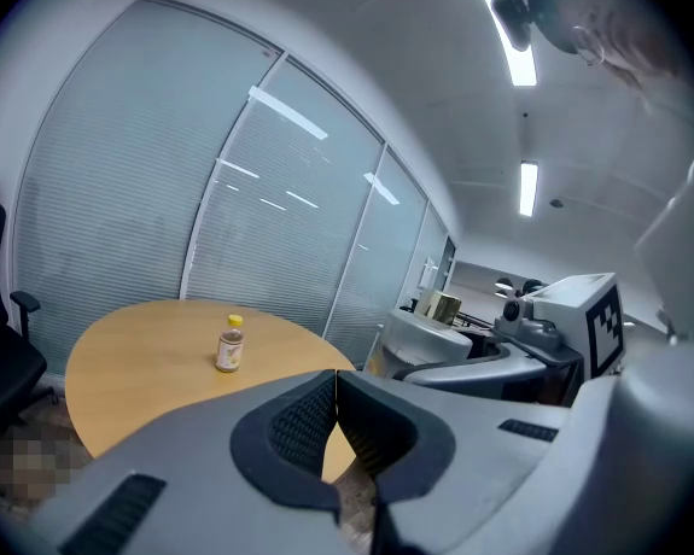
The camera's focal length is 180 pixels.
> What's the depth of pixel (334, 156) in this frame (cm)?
119.4
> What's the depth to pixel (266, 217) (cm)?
100.6
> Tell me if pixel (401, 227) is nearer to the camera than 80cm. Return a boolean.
False
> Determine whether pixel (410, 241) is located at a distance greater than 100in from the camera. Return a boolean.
False
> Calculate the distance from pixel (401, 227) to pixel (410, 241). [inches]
12.0
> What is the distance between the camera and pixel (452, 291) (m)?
4.031
